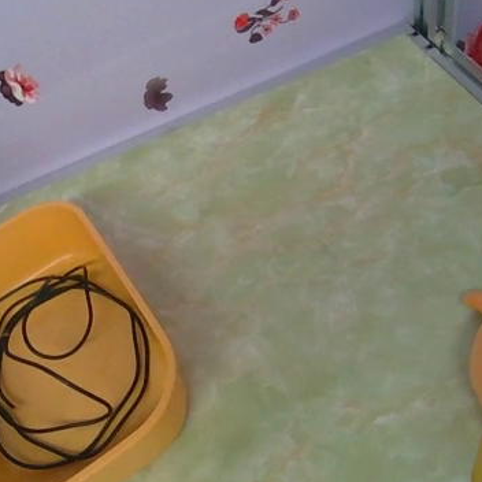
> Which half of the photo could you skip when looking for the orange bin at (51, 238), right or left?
Right.
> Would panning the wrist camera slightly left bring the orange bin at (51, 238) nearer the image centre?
Yes.
